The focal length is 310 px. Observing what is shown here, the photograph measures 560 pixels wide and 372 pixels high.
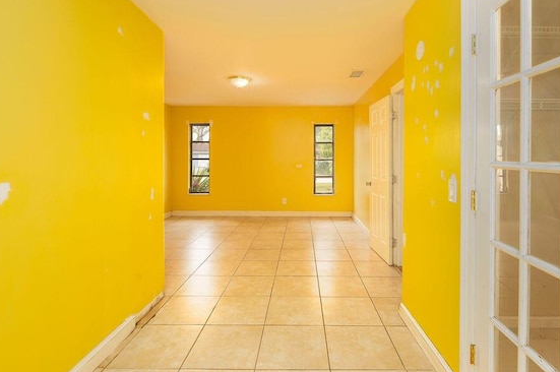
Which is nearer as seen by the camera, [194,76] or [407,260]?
[407,260]

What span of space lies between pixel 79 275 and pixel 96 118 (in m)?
1.00

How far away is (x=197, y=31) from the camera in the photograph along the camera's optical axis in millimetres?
2928

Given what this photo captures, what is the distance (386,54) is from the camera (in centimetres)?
351

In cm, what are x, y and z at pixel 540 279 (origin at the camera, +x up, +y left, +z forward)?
(-35, -98, 113)

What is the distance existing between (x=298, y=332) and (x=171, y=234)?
13.2ft

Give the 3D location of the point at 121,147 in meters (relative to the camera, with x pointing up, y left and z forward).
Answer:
(0.29, 1.18, 2.37)

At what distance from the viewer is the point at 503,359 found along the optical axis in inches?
54.0

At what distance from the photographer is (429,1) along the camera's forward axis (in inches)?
80.3

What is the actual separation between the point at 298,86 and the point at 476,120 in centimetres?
404

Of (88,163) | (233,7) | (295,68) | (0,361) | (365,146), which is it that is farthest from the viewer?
(365,146)

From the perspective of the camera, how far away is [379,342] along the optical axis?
2.31 m

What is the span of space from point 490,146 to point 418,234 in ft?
3.43

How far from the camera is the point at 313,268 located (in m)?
3.89

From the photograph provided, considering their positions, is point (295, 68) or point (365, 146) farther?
point (365, 146)

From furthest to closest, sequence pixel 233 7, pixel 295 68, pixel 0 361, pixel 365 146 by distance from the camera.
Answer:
1. pixel 365 146
2. pixel 295 68
3. pixel 233 7
4. pixel 0 361

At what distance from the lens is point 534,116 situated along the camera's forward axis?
1140mm

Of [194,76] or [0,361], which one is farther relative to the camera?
[194,76]

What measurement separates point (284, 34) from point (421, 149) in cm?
173

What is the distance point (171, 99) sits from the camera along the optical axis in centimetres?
666

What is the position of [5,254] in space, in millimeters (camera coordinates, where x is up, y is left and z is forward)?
(-307, 1237, 1475)

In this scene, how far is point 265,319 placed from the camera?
267cm

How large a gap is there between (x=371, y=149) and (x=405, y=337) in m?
3.01
